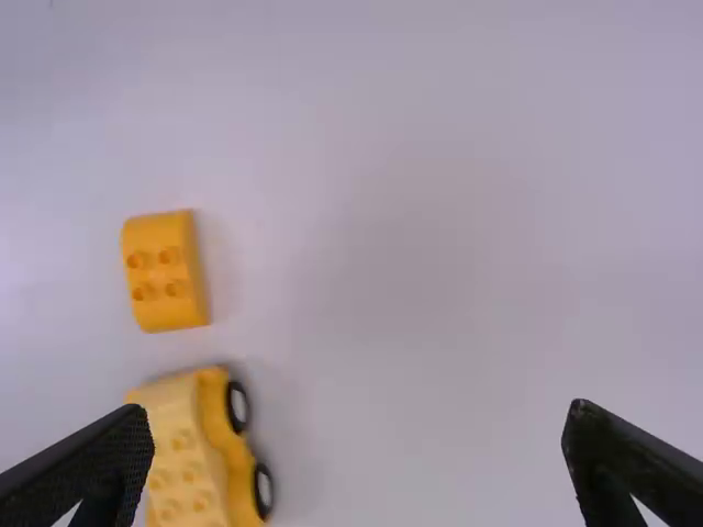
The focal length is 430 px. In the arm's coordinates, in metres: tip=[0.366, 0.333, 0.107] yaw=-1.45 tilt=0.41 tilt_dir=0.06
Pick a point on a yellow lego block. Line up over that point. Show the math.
Yellow lego block: at (159, 242)
Going straight down, the gripper lands at: (350, 321)
Error right in the image ≈ -0.090 m
Error up in the image ≈ 0.043 m
Image right, in the arm's axes = (cos(yaw), sin(yaw)) = (cos(-1.45), sin(-1.45)) = (0.121, -0.993)
Image up, in the arm's axes = (-sin(yaw), cos(yaw)) = (0.993, 0.121)
Move = error right × image right + error up × image up = -0.090 × (0.121, -0.993) + 0.043 × (0.993, 0.121) = (0.032, 0.095) m
New position = tip + move = (0.366, 0.333) + (0.032, 0.095) = (0.398, 0.428) m
Distance to move = √(0.032² + 0.095²) = 0.100 m
Lined up to begin with (within 0.02 m)? 0.100 ≥ 0.02, so no
